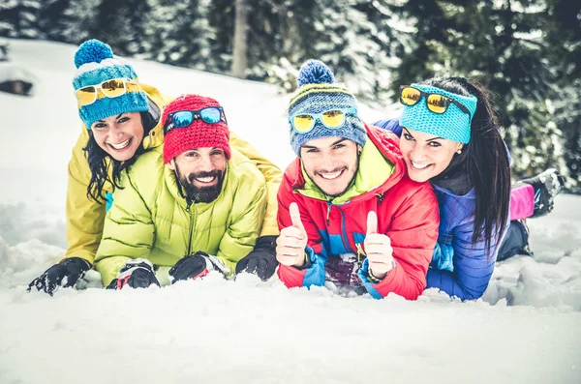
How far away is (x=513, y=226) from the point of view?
376cm

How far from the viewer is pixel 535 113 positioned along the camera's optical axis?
8.51 m

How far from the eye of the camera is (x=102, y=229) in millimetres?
3449

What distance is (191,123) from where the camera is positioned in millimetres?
2830

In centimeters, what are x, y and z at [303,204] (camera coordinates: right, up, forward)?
(8, -8, 272)

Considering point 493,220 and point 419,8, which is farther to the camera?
point 419,8

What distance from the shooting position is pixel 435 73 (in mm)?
8773

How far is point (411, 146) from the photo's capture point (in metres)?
2.59

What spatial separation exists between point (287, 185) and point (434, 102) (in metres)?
0.98

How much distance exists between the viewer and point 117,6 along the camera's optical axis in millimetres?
18359

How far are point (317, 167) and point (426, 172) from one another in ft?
2.04

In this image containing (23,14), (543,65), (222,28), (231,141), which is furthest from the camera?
(23,14)

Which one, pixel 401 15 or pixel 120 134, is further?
pixel 401 15

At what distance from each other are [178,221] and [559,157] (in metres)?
9.25

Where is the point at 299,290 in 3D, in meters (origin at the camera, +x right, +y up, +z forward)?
(0.05, -0.52, 2.35)

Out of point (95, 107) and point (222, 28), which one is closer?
point (95, 107)

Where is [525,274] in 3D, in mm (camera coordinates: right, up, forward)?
(1602, -562, 3025)

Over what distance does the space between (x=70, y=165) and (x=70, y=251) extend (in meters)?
0.65

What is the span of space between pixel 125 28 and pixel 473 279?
2021 cm

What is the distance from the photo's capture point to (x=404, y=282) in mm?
2355

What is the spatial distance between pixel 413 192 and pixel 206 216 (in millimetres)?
1356

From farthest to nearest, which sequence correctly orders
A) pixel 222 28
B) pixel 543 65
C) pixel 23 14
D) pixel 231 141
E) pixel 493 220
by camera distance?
pixel 23 14 → pixel 222 28 → pixel 543 65 → pixel 231 141 → pixel 493 220

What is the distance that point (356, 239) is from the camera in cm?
274
